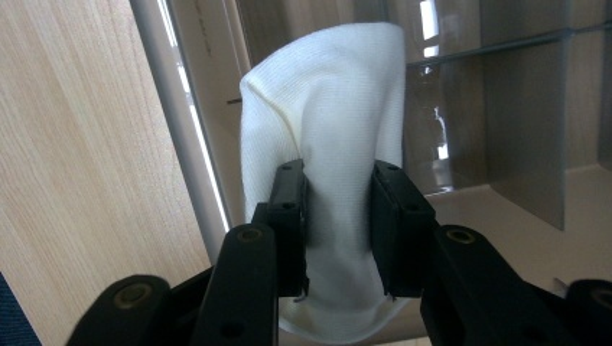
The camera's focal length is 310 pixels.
The z-distance from the camera to the point at (352, 163) is 4 in.
The camera is separated from the white knitted cloth @ (324, 123) by 4 in.
The point at (111, 167) sits 7 in from the camera.
The vector from the point at (88, 166) to the white knitted cloth @ (324, 123) has a length of 6 in.
The straight-line distance between the point at (15, 251) and the point at (331, 244) is 8 in.
In camera coordinates, the point at (331, 244) has a depth of 4 in.
